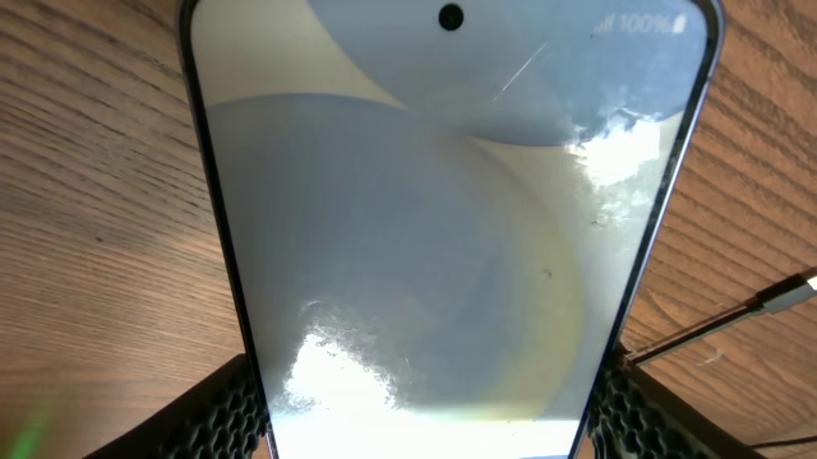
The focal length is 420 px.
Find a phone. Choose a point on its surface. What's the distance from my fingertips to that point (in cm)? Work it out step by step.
Where the fingertips would meet: at (405, 376), depth ≈ 9.5 cm
Phone: at (443, 139), depth ≈ 6.2 cm
Ahead = object depth - fingertip depth = 6.2 - 9.5 = -3.3 cm
Right of the fingertips ≈ 0.6 cm
Down from the fingertips ≈ -4.7 cm
Distance = √(ahead² + right² + down²) = √((-3.3)² + 0.6² + (-4.7)²) = 5.8 cm
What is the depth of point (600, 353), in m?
0.084
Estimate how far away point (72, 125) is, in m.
0.105
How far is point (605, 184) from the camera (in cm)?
6.5
